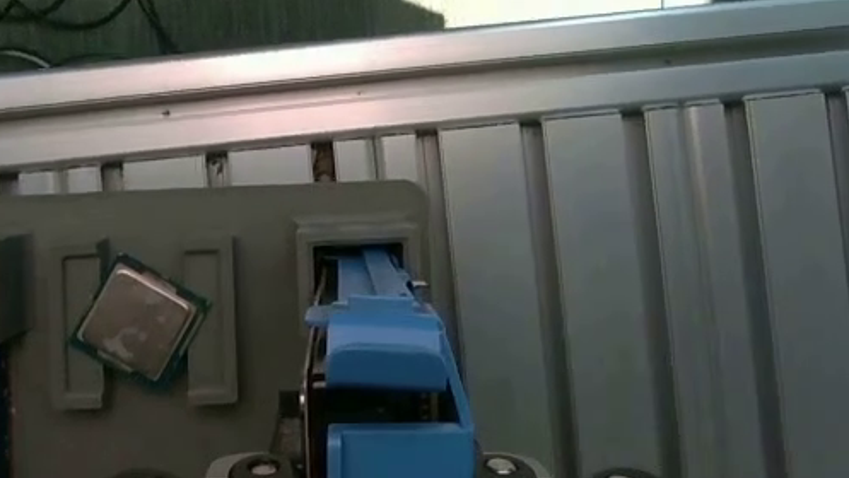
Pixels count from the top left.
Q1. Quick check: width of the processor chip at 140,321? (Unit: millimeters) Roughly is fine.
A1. Around 35mm across.

